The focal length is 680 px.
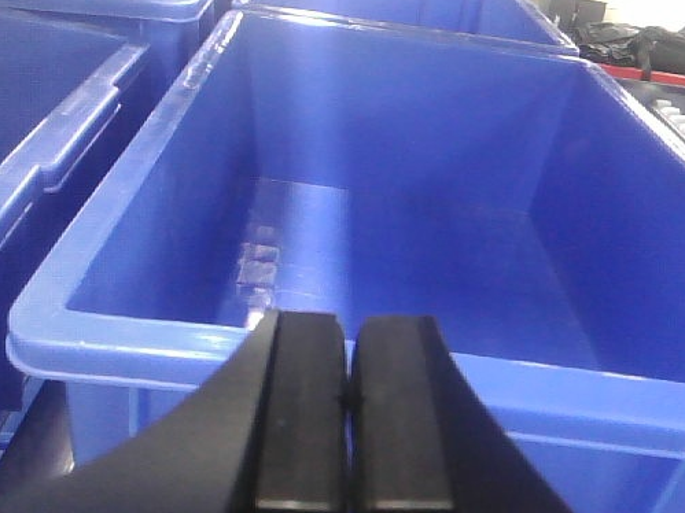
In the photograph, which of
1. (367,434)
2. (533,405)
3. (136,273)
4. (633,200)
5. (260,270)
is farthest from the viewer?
(260,270)

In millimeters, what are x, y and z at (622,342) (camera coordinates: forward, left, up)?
(494, -198, -60)

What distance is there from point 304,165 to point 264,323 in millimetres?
573

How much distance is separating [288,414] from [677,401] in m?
0.21

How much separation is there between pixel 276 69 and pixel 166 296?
30.4 centimetres

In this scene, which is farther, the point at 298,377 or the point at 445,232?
the point at 445,232

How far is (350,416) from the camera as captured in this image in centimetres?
9.7

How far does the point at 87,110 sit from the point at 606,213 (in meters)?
0.39

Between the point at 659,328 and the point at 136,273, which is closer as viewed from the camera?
the point at 136,273

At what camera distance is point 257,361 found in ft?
0.33

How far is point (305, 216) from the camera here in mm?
642

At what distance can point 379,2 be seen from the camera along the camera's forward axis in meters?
1.02

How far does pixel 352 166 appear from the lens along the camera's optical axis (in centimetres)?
68.3

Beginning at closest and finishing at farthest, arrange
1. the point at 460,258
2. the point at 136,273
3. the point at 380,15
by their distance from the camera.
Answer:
1. the point at 136,273
2. the point at 460,258
3. the point at 380,15

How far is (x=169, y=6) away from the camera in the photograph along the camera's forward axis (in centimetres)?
52.7

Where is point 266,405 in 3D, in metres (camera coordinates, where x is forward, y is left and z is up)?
(0.092, 0.010, -0.020)

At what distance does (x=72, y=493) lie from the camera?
0.210 feet

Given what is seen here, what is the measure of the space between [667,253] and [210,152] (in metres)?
0.32

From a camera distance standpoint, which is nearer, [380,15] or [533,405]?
[533,405]

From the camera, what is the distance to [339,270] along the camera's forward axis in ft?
1.88

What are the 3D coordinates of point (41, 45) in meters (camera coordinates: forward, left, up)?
(0.524, 0.237, 0.166)

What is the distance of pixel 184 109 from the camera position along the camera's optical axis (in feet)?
1.34

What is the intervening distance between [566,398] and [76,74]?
454 mm
